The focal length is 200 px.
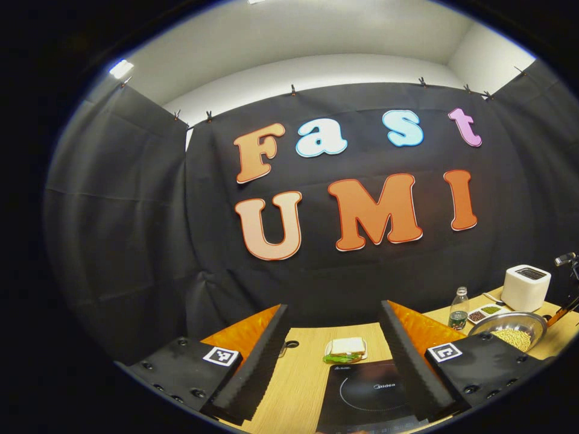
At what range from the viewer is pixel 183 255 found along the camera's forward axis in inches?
31.22

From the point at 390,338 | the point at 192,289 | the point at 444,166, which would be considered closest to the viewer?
the point at 390,338

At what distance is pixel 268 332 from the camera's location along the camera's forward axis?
3.75 inches

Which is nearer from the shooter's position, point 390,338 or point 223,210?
point 390,338

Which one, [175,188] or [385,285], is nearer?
[385,285]

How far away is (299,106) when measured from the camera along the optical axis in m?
0.809

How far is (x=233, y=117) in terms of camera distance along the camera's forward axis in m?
0.930

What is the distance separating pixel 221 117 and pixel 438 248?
1349 mm

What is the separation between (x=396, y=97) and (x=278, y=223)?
2.904 feet

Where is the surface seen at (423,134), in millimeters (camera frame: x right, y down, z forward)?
(551, -414, 611)

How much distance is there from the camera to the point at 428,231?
0.605 meters

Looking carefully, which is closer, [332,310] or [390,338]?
[390,338]

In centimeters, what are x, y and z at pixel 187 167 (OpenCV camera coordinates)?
(-58.7, -30.5, 94.9)

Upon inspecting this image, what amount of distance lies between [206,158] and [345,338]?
3.685ft

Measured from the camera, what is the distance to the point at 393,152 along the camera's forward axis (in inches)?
25.59

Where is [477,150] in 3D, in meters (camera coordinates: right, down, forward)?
(0.845, -0.367, 0.517)

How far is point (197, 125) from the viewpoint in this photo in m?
1.004

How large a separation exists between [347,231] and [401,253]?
242 millimetres

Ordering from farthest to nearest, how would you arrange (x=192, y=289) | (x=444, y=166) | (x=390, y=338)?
(x=192, y=289), (x=444, y=166), (x=390, y=338)

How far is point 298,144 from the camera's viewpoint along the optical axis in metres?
0.776

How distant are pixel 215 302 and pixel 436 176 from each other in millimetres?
1227

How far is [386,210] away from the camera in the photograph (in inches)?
25.79

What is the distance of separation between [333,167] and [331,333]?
769mm
